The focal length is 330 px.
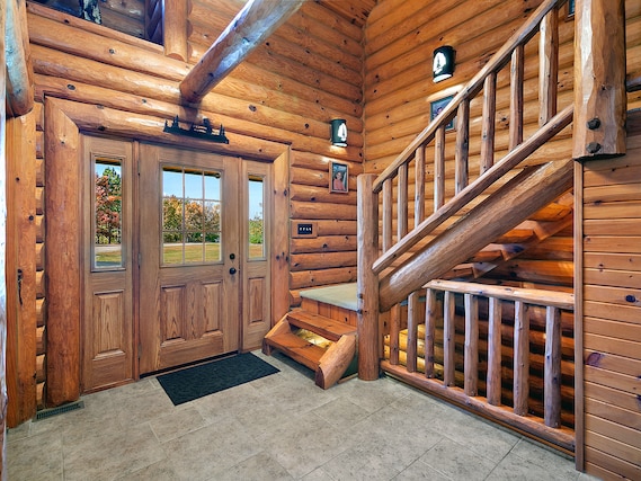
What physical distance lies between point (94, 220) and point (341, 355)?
96.0 inches

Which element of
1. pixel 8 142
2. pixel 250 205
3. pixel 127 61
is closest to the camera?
pixel 8 142

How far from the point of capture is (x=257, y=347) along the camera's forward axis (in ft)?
12.2

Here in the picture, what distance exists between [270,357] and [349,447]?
165cm

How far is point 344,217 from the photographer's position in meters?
4.54

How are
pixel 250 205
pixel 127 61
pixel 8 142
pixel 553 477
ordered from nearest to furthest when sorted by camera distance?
1. pixel 553 477
2. pixel 8 142
3. pixel 127 61
4. pixel 250 205

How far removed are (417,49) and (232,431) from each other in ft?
15.1

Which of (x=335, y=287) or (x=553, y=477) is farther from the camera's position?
(x=335, y=287)

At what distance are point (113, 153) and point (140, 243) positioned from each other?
2.67 feet

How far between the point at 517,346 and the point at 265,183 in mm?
2883

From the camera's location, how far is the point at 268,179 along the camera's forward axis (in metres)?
3.80

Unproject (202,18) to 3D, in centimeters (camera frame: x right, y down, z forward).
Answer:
(-119, -224, 329)

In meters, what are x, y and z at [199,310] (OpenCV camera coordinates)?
(-1.23, 0.71, 3.33)

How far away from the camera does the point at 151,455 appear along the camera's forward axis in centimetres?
196

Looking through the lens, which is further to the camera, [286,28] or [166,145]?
[286,28]

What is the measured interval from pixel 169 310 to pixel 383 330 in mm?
2075

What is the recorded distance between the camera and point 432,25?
157 inches

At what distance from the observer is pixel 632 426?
1.65 meters

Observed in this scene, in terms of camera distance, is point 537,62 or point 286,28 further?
point 286,28

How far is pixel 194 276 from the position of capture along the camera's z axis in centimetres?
330

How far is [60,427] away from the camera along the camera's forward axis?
224 centimetres

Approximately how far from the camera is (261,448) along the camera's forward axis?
2.01m

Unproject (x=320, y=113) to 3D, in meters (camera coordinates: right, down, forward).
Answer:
(0.00, -1.67, 4.27)
